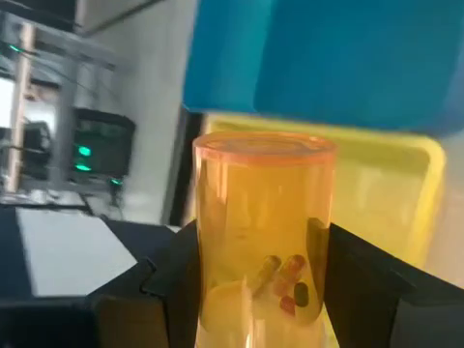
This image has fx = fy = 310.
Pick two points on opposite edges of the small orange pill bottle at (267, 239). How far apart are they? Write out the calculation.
Real size ≈ 3.6 cm
Opposite edges: (199, 240), (328, 239)
Size in pixels = √((328 − 199)² + (240 − 239)²) = 129 px
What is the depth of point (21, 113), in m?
2.331
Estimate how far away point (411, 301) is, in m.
0.056
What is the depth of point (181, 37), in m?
2.048
